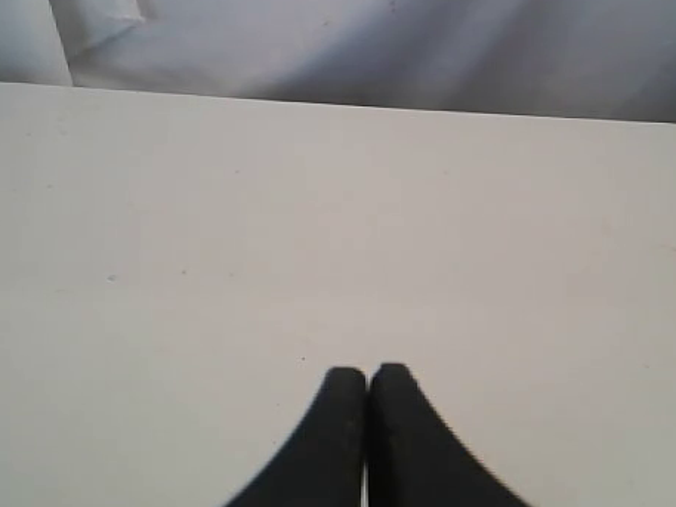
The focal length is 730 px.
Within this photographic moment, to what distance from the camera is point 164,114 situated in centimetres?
65.8

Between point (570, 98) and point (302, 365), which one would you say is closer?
point (302, 365)

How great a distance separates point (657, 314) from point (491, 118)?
0.29m

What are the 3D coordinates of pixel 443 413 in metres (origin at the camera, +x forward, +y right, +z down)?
(0.363, 0.053, 0.080)

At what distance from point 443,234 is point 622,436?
19.2cm

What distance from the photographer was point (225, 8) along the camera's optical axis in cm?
82.1

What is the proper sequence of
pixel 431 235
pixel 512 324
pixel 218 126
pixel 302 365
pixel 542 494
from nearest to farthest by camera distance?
pixel 542 494 → pixel 302 365 → pixel 512 324 → pixel 431 235 → pixel 218 126

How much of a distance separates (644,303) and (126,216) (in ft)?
1.13

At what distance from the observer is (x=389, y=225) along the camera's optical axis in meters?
0.51

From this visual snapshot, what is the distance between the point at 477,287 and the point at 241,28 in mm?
511

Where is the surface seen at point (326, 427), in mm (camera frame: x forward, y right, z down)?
(93, -1, 22)

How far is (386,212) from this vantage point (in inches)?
20.69

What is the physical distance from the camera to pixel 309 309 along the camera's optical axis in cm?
42.8

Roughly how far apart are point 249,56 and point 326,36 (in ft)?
0.31

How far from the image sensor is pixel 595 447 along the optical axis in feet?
1.14

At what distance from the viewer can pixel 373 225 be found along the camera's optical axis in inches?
20.06

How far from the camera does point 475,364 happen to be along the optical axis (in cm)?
39.3

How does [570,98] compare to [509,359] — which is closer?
[509,359]

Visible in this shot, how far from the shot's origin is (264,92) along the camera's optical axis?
87.7cm

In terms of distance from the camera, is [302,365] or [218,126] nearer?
[302,365]

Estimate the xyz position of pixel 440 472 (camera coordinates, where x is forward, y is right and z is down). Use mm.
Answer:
(82, 12, 25)

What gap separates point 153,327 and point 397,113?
35.7cm

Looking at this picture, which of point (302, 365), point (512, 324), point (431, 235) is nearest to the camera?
point (302, 365)
